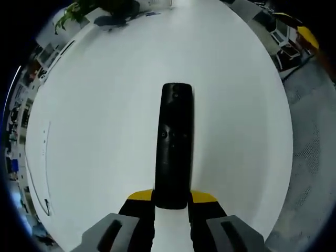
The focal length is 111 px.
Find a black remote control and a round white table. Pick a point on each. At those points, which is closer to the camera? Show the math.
Black remote control: pixel (175, 144), depth ≈ 12.2 cm
Round white table: pixel (105, 105), depth ≈ 14.9 cm
Comparison: 12.2 < 14.9
Closer: black remote control
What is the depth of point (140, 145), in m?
0.137
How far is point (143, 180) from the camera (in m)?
0.130
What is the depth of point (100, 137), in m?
0.141
